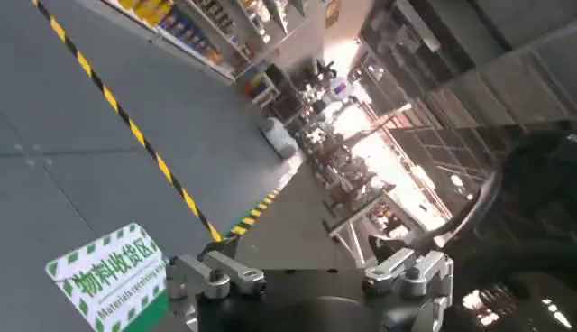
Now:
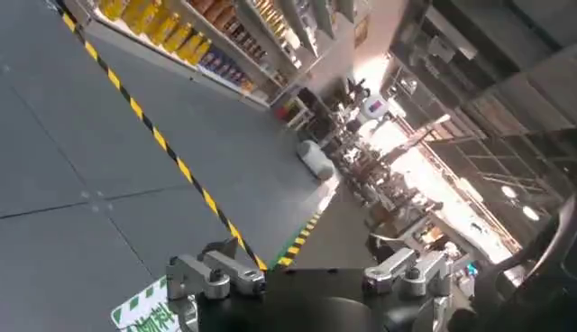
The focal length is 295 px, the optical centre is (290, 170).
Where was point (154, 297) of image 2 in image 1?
[97, 254]
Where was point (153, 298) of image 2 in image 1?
[96, 254]
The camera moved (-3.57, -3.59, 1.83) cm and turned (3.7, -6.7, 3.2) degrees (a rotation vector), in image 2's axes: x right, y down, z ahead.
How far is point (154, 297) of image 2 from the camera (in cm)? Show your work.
Same point in image 1: (97, 254)
Lens distortion: small
Without the rotation = (97, 254) rotated by (-3.7, 6.7, -3.2) degrees = (145, 278)
Shift in y = 278 - 297 = -19 px
Pixels from centre = 278 - 170 = 108 px
Depth = (focal length · move down - pixels from centre · move ahead) / shift = (295 · (-3.59) - 108 · 1.83) / (-19) = (-1059.05 - 197.64) / (-19) = -1256.69 / (-19) = 66.1 cm
